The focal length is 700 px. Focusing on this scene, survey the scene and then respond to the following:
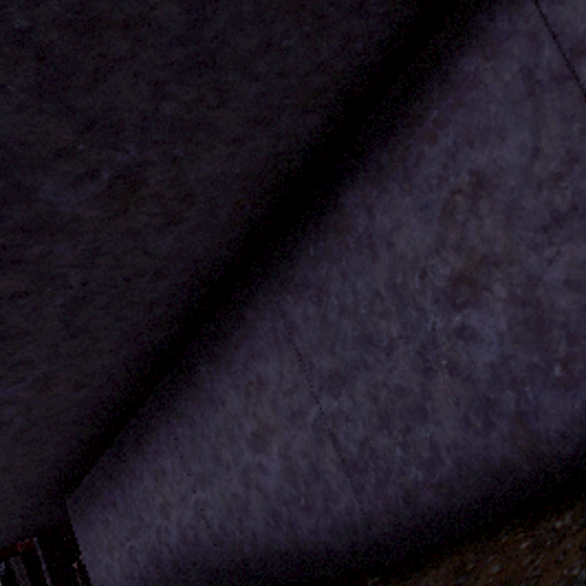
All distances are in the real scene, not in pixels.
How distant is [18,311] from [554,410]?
4629mm

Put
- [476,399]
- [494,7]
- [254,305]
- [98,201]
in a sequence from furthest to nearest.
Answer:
[254,305] → [98,201] → [476,399] → [494,7]

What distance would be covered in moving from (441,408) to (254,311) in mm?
2875

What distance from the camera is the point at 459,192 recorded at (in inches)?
192

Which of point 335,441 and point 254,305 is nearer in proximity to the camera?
point 335,441

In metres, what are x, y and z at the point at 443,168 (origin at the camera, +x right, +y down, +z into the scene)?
(1.10, -0.87, 4.97)

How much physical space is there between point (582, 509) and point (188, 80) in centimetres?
344

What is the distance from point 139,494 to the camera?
40.4 feet

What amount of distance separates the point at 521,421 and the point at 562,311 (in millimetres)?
917

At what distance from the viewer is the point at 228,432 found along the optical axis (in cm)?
888

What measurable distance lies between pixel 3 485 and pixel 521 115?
1142 centimetres

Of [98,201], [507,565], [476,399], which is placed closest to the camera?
[507,565]

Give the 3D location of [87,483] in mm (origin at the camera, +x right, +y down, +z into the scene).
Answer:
(-4034, 3939, 15073)

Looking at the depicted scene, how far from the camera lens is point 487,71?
4.49 m

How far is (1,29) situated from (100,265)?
2853 millimetres

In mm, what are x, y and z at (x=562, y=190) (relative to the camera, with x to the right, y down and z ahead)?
(1659, -621, 4129)

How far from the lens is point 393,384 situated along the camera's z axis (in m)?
5.89

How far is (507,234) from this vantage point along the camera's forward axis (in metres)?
4.56

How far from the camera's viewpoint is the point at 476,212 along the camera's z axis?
15.6 feet

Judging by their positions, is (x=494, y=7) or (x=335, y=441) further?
(x=335, y=441)

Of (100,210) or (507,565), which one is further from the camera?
(100,210)

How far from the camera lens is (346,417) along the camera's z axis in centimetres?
658

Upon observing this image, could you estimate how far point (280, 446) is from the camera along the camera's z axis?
25.5 feet
